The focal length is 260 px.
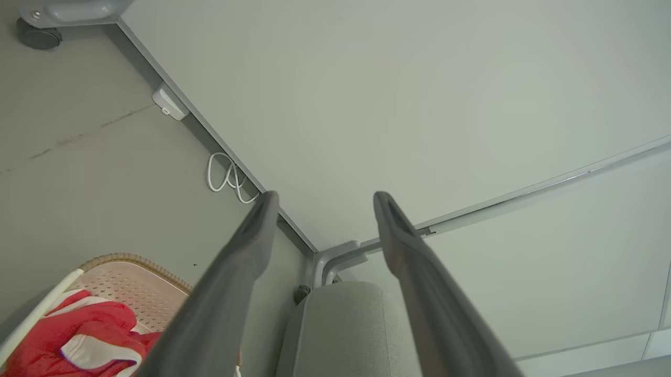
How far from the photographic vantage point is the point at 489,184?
2.557 ft

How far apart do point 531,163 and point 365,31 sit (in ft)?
1.96

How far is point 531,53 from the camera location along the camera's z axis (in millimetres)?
571

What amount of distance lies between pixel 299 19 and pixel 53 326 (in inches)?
26.43

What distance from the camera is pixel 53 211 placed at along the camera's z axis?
1.324 feet

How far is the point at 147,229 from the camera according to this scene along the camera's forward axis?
533 mm

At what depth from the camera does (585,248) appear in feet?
2.82

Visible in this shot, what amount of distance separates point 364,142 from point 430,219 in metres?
0.37

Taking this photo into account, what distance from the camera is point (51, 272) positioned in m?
0.37

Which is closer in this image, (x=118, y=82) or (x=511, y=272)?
(x=118, y=82)

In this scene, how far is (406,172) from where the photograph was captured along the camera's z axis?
774 mm

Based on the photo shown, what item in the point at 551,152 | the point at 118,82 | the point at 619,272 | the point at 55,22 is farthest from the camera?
the point at 619,272

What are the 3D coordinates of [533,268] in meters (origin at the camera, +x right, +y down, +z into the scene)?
(0.747, 0.336, 0.938)

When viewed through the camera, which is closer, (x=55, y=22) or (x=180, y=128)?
(x=55, y=22)

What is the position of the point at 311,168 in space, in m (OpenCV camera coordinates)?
(-0.070, -0.035, 0.786)

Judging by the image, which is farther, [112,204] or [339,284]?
[339,284]

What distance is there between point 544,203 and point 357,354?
718mm

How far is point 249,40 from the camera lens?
23.54 inches

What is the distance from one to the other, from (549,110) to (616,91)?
6.28 inches

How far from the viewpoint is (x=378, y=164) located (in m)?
0.76

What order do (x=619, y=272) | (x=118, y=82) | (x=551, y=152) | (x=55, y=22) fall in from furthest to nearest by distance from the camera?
1. (x=619, y=272)
2. (x=551, y=152)
3. (x=118, y=82)
4. (x=55, y=22)

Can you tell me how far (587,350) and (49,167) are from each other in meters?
2.00

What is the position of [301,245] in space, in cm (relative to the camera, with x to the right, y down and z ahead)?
(-13.7, 26.9, 105.2)
